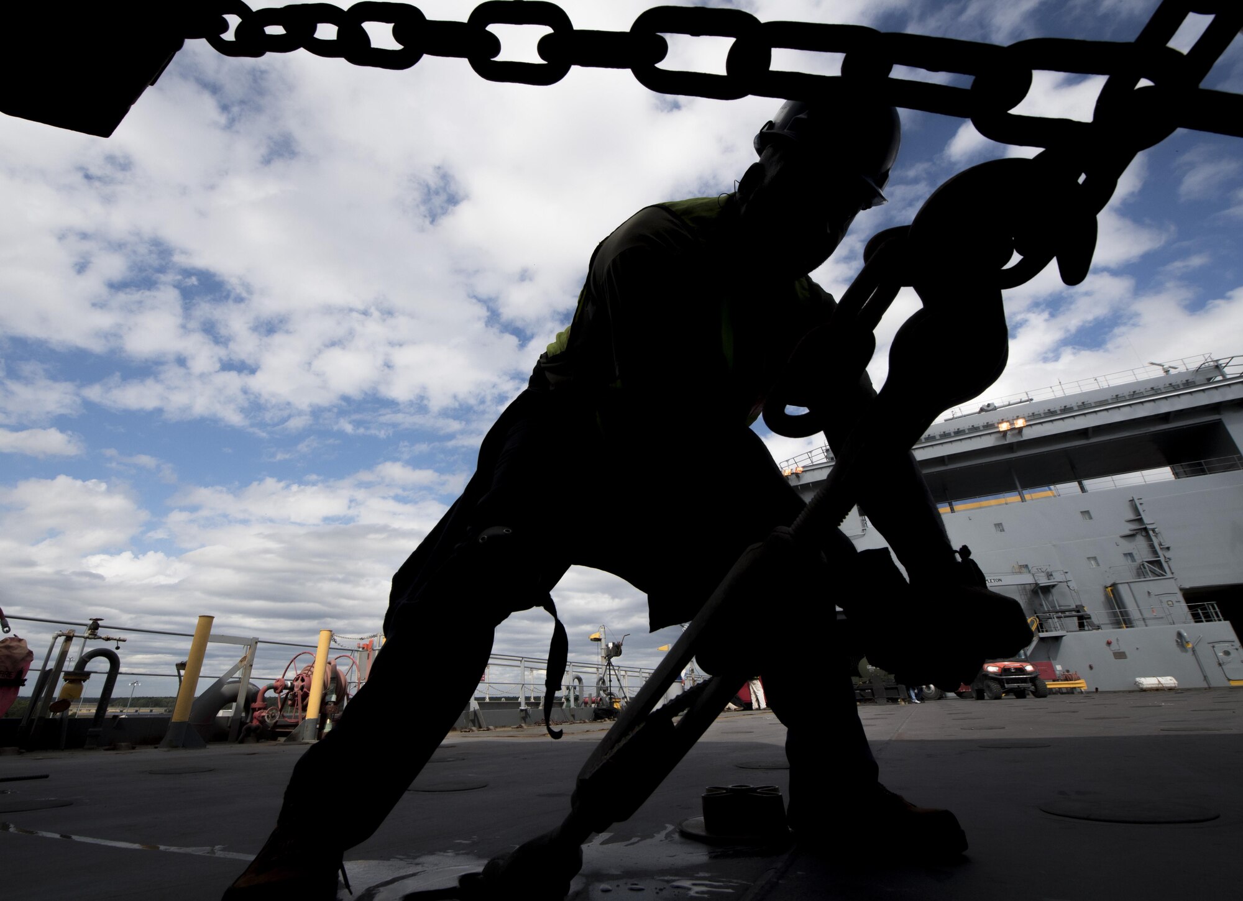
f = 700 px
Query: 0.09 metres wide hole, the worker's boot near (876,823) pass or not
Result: nope
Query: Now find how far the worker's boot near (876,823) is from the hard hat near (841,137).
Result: ~1.21 metres
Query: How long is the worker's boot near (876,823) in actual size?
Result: ~0.31 metres
